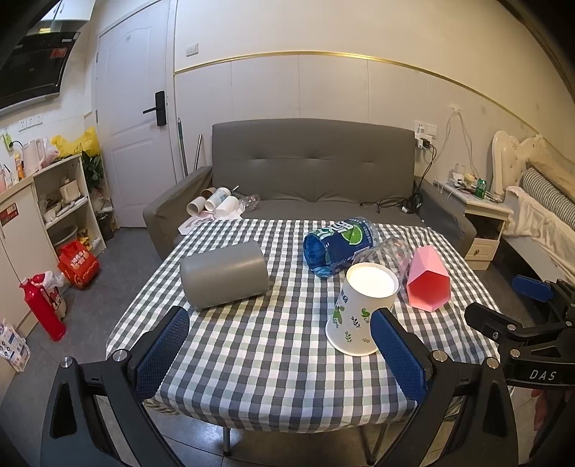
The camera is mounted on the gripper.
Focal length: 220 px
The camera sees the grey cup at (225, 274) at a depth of 24.9 cm.
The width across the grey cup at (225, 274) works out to 7.0 cm.
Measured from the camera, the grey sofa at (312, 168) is 111.7 cm away.
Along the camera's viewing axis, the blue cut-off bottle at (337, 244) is 29.6 cm out.
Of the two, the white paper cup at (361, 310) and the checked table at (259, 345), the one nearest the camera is the white paper cup.
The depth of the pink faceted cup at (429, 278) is 23.2 cm.
